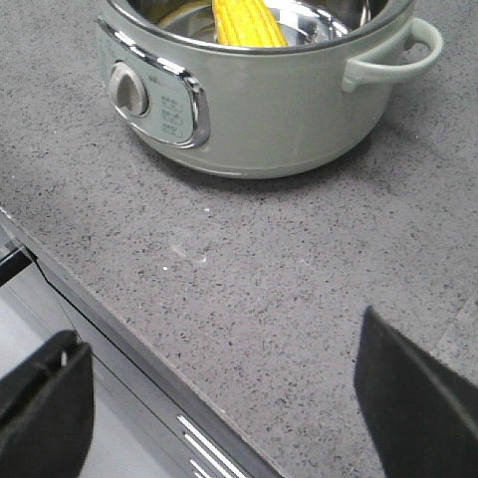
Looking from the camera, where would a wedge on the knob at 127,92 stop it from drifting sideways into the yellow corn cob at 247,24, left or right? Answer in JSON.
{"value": "right"}
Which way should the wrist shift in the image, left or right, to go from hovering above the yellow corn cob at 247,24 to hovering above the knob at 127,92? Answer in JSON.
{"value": "left"}
